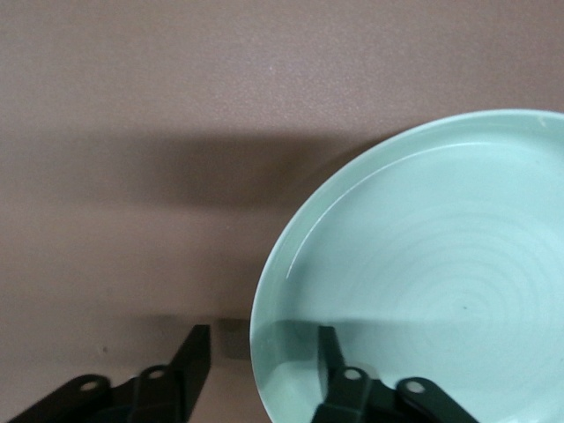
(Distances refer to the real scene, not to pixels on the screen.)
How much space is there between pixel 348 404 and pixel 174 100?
12.0cm

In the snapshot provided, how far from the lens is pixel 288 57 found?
0.127m

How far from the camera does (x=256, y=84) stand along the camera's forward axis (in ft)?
0.425

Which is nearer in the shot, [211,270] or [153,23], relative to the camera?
[153,23]

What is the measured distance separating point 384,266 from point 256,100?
0.279 ft

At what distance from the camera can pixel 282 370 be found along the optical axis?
0.152m

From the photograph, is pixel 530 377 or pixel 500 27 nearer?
pixel 500 27

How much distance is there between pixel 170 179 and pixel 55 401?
0.271 ft

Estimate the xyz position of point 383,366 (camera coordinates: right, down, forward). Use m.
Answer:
(0.045, 0.069, 0.155)

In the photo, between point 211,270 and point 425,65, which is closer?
point 425,65

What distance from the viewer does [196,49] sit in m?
0.127

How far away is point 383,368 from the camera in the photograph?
0.509 feet

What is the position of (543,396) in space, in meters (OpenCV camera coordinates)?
(0.119, 0.084, 0.157)

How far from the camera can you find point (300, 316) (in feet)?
0.490

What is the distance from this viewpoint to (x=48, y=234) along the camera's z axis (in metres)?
0.146

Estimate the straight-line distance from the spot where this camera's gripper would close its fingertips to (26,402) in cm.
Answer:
12.1

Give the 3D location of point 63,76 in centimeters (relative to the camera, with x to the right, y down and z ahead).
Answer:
(-8.5, -5.3, 13.0)

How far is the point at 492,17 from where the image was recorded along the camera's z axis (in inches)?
4.82

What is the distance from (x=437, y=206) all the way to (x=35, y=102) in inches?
6.45

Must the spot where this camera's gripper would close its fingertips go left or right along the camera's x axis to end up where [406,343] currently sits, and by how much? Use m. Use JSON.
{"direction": "right", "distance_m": 0.065}

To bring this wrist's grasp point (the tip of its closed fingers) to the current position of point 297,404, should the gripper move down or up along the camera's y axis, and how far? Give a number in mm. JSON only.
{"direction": "down", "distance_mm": 24}

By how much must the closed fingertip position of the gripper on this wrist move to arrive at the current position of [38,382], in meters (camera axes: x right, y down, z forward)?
(-0.110, 0.019, 0.001)

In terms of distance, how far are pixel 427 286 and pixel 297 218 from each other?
6.6cm

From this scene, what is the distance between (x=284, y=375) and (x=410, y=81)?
5.27 inches

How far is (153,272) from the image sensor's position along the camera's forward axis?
0.150 meters
